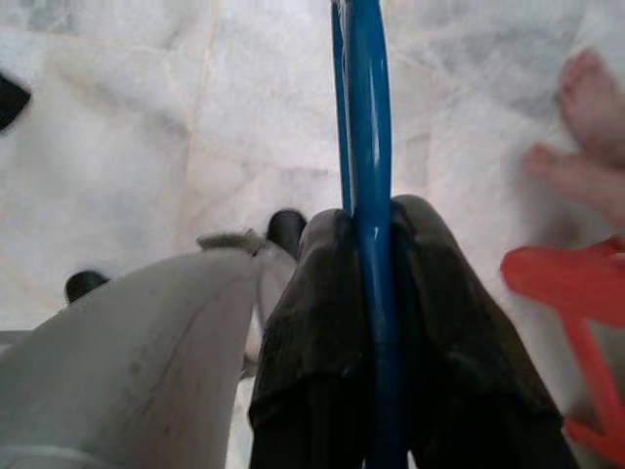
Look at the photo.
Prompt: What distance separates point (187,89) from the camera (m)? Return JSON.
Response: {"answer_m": 0.620}

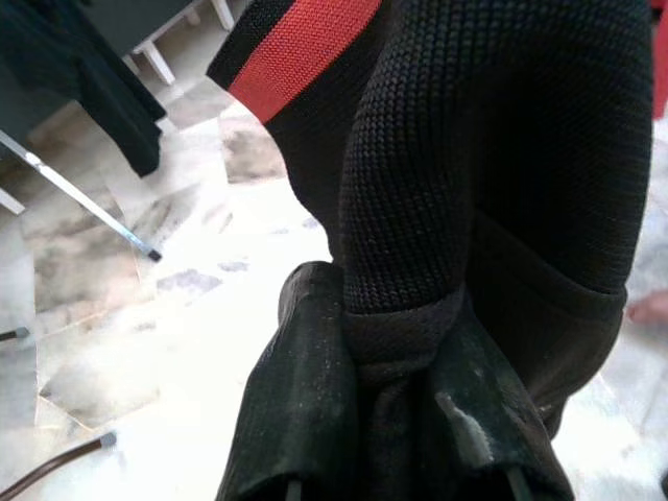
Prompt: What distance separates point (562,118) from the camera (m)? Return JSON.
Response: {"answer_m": 0.062}

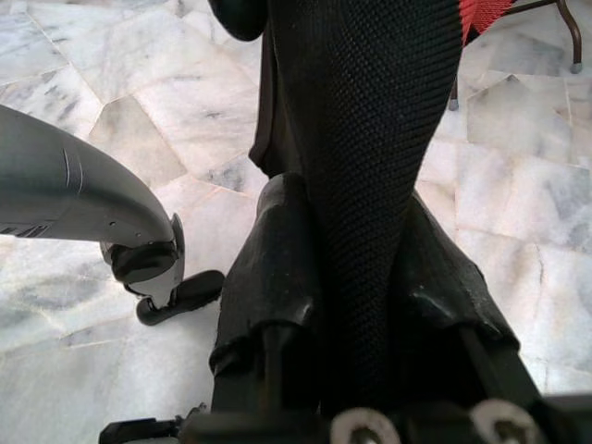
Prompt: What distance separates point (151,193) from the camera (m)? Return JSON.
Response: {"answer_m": 0.419}

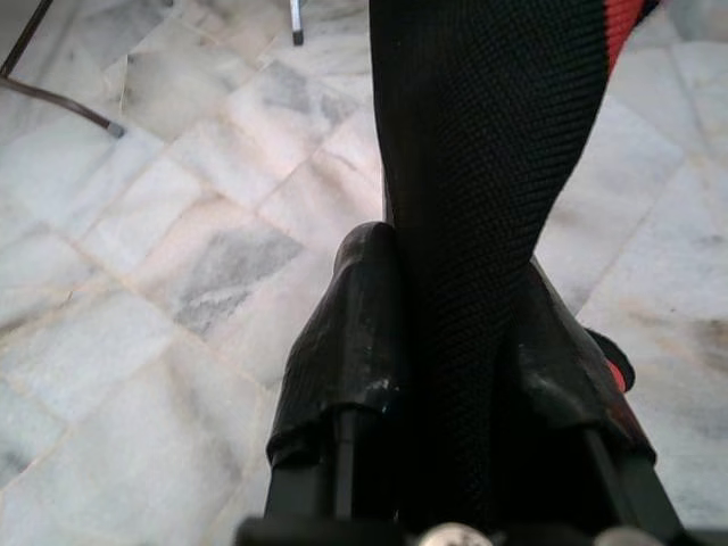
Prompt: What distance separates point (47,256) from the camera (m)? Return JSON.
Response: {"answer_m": 0.884}

